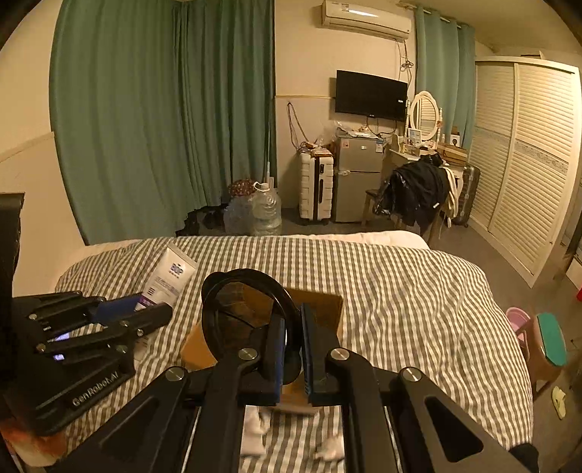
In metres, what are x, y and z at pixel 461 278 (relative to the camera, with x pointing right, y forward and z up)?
(0.484, 0.534, -0.113)

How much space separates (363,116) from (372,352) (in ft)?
7.225

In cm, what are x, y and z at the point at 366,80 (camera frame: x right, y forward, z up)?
(70.0, 177.6, 146.8)

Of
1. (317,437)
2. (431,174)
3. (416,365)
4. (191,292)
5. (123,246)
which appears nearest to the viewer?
(317,437)

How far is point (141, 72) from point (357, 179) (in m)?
1.955

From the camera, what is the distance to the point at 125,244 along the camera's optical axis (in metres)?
0.763

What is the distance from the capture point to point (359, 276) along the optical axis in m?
0.575

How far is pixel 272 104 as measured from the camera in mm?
1989

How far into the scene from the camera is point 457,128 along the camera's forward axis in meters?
1.953

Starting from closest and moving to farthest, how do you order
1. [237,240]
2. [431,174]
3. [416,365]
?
[416,365]
[237,240]
[431,174]

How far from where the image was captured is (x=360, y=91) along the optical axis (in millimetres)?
1842

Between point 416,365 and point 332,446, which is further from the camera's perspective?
point 416,365

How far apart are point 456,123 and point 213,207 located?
2.868 meters

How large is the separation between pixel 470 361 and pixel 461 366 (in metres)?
0.023

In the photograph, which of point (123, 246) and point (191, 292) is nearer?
point (191, 292)

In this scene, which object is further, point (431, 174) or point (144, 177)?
point (144, 177)

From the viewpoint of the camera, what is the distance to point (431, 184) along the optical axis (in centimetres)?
117.2

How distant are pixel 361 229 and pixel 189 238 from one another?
62.35 inches

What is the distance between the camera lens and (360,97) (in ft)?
6.148

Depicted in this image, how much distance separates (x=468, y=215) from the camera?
2.123 meters

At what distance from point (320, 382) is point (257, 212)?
177.5 cm

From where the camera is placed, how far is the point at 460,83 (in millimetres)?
1680

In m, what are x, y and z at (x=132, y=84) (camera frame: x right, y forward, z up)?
(-1.029, 1.033, 1.008)
